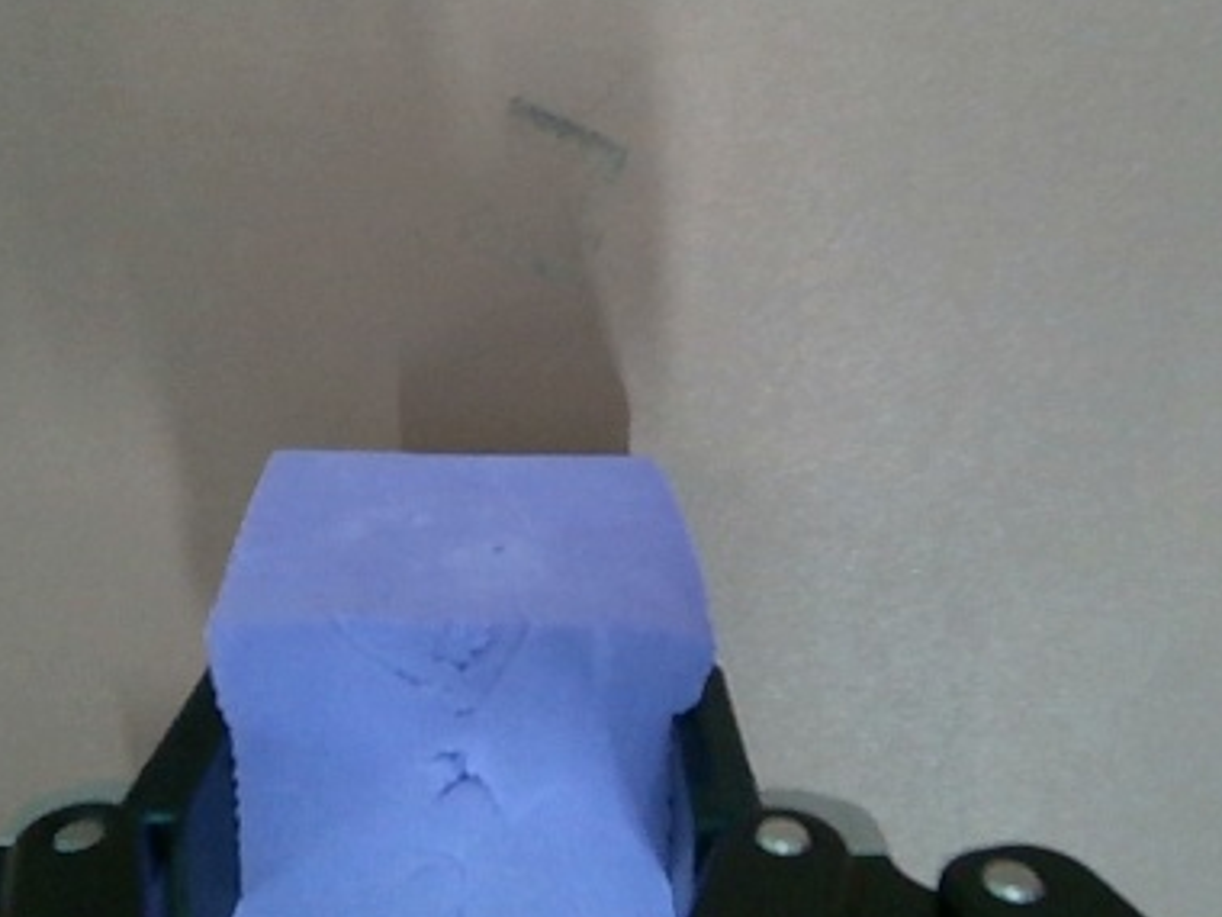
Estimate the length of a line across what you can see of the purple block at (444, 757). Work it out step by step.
Physical size ≈ 4.9 cm
Opposite edges: (236, 757), (670, 757)
Size in the image = 670 - 236 = 434 px
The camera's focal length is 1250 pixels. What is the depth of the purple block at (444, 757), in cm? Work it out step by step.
Distance = focal length × physical size / size in the image = 1250 × 4.9 / 434 = 14.1 cm
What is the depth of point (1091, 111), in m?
0.19
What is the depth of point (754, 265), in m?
0.20
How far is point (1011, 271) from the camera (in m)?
0.20
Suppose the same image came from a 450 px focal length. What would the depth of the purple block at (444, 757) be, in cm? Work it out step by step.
Distance = focal length × physical size / size in the image = 450 × 4.9 / 434 = 5.1 cm
